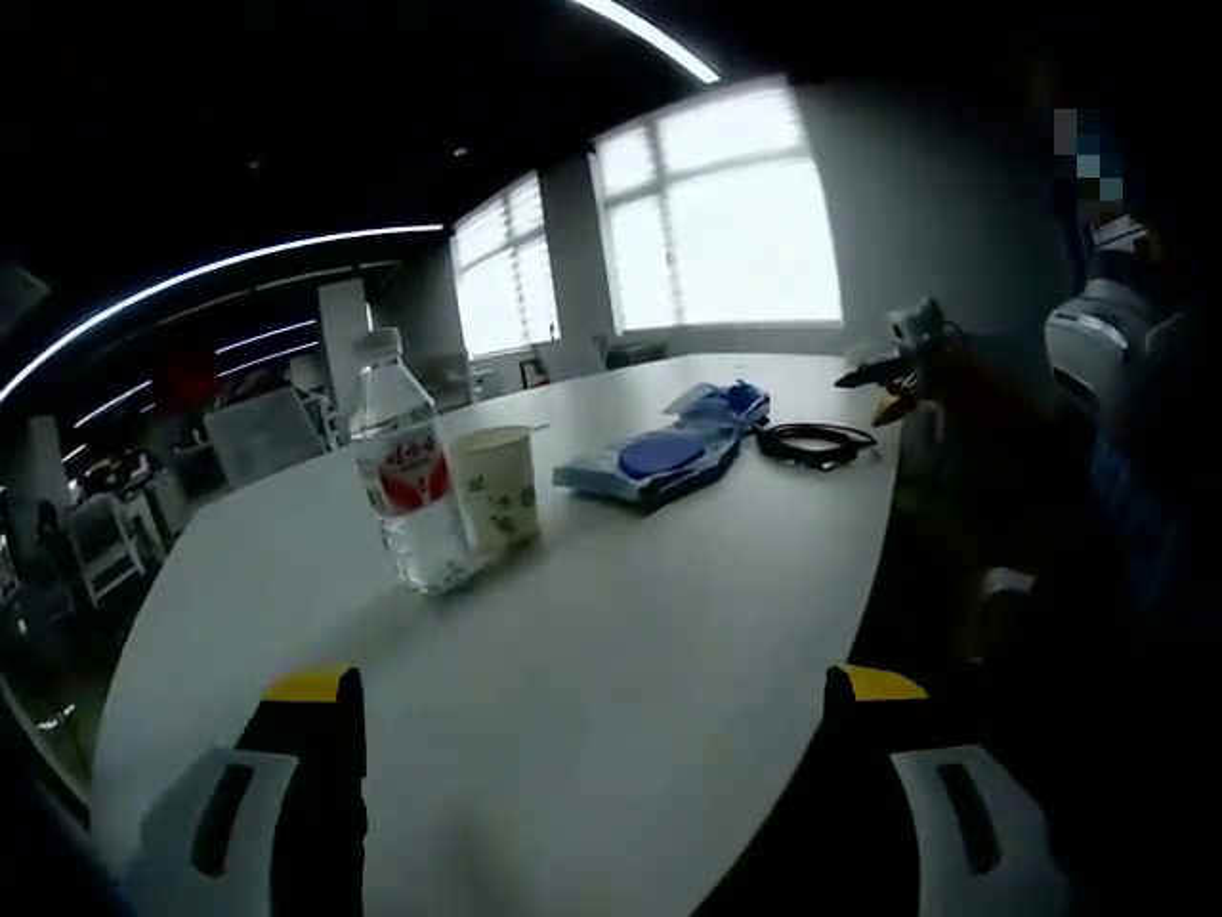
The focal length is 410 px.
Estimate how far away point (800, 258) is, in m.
1.984
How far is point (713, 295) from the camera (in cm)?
249.7
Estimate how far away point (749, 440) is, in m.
0.500
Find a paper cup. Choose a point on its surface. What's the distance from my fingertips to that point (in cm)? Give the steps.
Where the fingertips would meet: pixel (596, 642), depth ≈ 12.4 cm
Paper cup: pixel (489, 459), depth ≈ 27.5 cm
Forward = object depth - fingertip depth = 27.5 - 12.4 = 15.1 cm
Right of the fingertips ≈ -7.8 cm
Down from the fingertips ≈ -6.9 cm
Straight-line distance = √(forward² + right² + down²) = √(15.1² + (-7.8)² + (-6.9)²) = 18.3 cm
